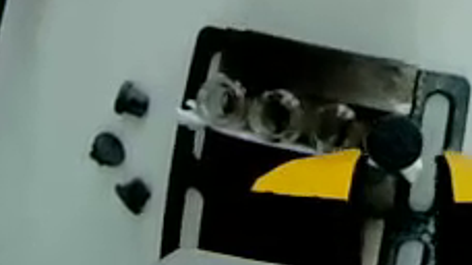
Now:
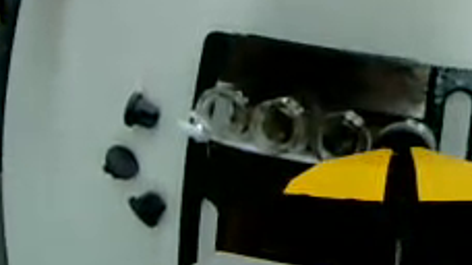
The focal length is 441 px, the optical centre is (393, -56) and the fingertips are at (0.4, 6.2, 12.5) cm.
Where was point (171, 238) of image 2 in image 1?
[154, 227]
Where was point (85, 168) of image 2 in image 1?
[69, 155]
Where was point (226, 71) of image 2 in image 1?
[216, 64]
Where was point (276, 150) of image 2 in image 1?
[272, 139]
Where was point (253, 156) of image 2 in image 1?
[251, 145]
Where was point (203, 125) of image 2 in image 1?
[202, 113]
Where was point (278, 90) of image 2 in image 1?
[272, 83]
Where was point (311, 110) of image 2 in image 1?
[304, 104]
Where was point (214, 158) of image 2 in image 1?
[206, 147]
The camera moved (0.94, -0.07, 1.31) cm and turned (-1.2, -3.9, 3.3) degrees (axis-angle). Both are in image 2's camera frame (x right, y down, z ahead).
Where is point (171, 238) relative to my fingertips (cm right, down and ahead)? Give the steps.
In image 1: (154, 227)
Lens distortion: significant, but it mostly cancels in the depth
Corrected for the turn = (154, 227) rotated by (1.2, 3.9, -3.3) degrees = (210, 217)
Parallax in x = 210 − 171 = 39 px
Pixels from centre = 210 − 393 = -183 px
Depth = (focal length × move right − pixels from centre × move ahead) / parallax = (441 × 0.94 − (-183) × 1.31) / 39 = (414.54 − (-239.73)) / 39 = 654.27 / 39 = 16.8 cm
Right of the camera ≈ -11.4 cm
Down from the camera ≈ 15.1 cm
From the fingertips = (right, down, depth) − fingertips = (-11.4, 15.1, 16.8) − (0.4, 6.2, 12.5) = (-11.8, 8.9, 4.3) cm
Between the fingers? no
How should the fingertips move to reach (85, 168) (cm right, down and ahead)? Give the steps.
In image 1: (69, 155)
Lens distortion: significant, but it mostly cancels in the depth
Corrected for the turn = (69, 155) rotated by (1.2, 3.9, -3.3) degrees = (127, 151)
Parallax in x = 127 − 85 = 42 px
Pixels from centre = 127 − 393 = -266 px
Depth = (focal length × move right − pixels from centre × move ahead) / parallax = (441 × 0.94 − (-266) × 1.31) / 42 = (414.54 − (-348.46)) / 42 = 763 / 42 = 18.2 cm
Right of the camera ≈ -17.6 cm
Down from the camera ≈ 12.8 cm
From the fingertips = (right, down, depth) − fingertips = (-17.6, 12.8, 18.2) − (0.4, 6.2, 12.5) = (-18.0, 6.6, 5.7) cm
Between the fingers? no
